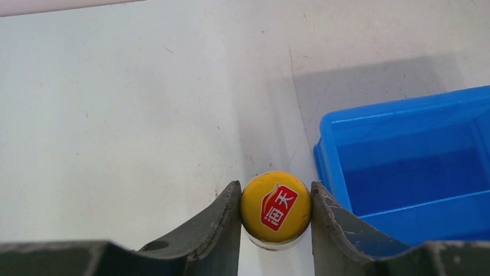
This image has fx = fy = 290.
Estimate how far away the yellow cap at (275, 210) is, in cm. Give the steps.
Actual size ≈ 3.1 cm
Endpoints: (275, 171), (275, 243)
Size in the image = 243 − 171 = 72 px
Distance from the camera = focal length × actual size ÷ size in the image = 290 × 3.1 ÷ 72 = 12.5 cm
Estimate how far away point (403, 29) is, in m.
0.374
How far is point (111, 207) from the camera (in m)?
0.311
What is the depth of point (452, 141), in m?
0.331
